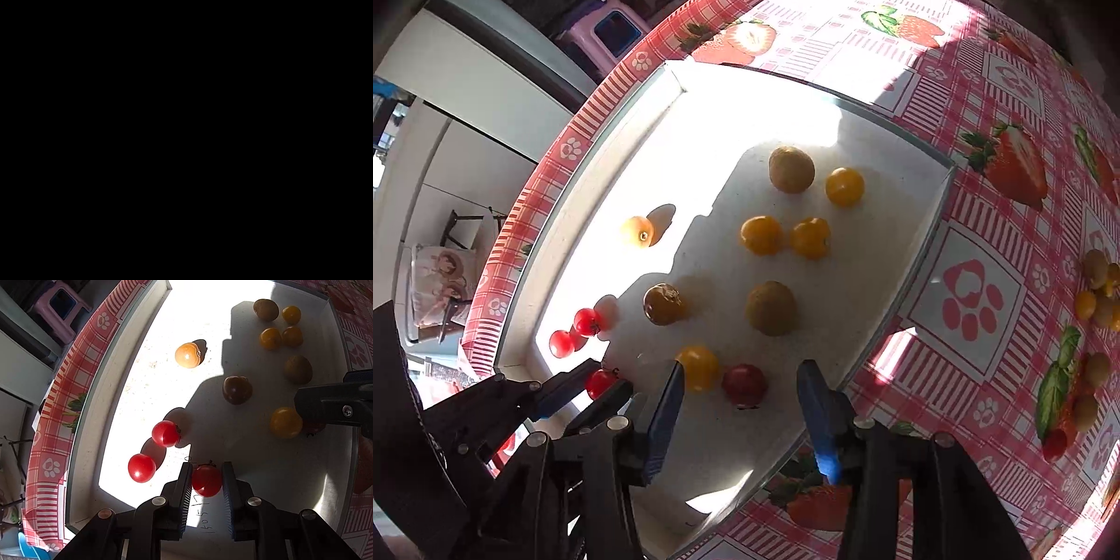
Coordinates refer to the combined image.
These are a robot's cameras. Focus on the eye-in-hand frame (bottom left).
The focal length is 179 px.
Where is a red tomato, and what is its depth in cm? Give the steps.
Pixel: (207, 481)
Opposite edges: (205, 463), (207, 497)
Apparent size = sqrt((207 - 205)**2 + (497 - 463)**2) = 34 px
True size ~ 2.3 cm
Depth = focal length * true size / apparent size = 179 * 2.3 / 34 = 12.1 cm
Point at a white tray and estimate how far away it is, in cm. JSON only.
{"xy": [159, 290], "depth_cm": 16.7}
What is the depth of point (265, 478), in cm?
12.5
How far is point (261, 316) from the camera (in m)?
0.15
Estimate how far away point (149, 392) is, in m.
0.15
